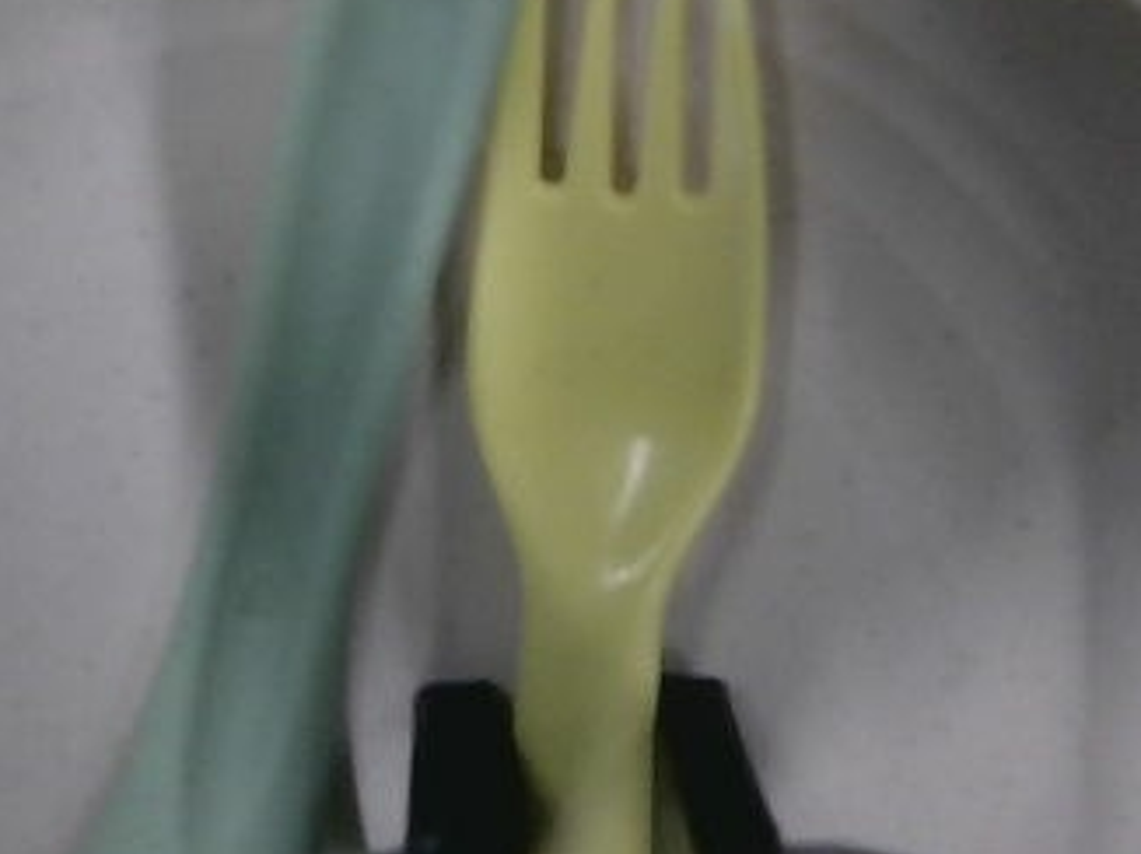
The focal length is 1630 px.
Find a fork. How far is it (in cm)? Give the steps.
Pixel: (617, 348)
Opposite edges: (491, 476), (729, 476)
Apparent size = 729 - 491 = 238 px
Real size ~ 2.1 cm
Depth = focal length * real size / apparent size = 1630 * 2.1 / 238 = 14.4 cm
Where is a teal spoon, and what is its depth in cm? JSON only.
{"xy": [211, 810], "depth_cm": 14.9}
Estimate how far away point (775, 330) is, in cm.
14.6
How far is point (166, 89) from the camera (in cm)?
13.8
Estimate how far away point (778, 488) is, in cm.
14.9
